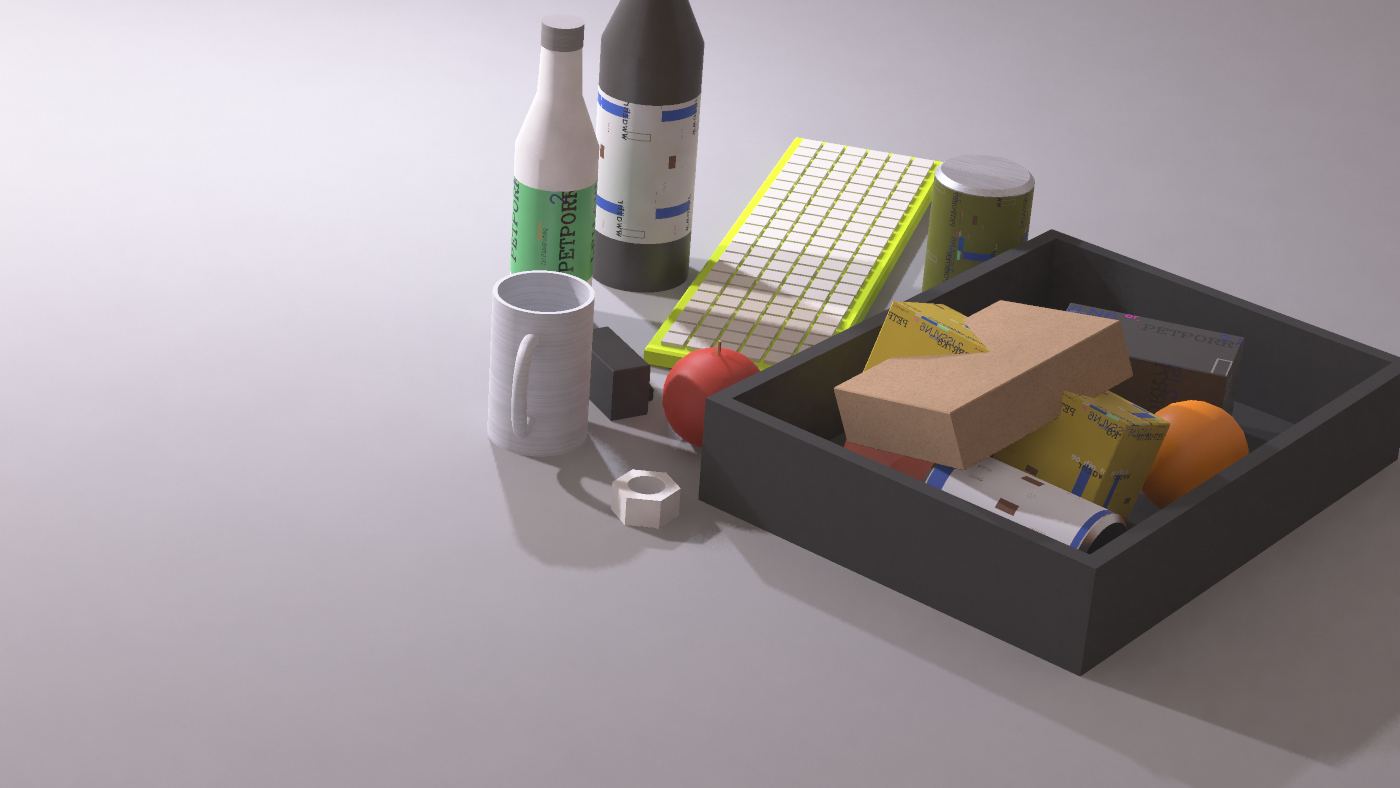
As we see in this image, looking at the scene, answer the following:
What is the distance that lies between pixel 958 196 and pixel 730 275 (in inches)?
7.21

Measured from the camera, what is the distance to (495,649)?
179.3 centimetres

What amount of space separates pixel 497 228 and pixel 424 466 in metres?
0.39

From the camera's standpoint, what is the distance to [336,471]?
1975mm

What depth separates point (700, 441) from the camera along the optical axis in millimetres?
2014

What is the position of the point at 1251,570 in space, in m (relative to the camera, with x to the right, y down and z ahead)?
(0.355, 0.114, 1.937)

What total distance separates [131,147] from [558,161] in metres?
0.49

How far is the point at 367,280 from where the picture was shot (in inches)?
88.17

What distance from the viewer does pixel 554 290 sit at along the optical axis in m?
2.03

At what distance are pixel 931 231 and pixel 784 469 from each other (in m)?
0.38

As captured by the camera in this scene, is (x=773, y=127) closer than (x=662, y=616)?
No

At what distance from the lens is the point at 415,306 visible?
2.21 meters

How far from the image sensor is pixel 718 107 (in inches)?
102.26

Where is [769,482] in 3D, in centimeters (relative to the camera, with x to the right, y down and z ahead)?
(4.4, 5.7, 192.6)

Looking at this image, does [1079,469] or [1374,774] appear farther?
[1079,469]

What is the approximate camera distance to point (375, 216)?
7.692 feet

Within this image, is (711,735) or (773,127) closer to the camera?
(711,735)
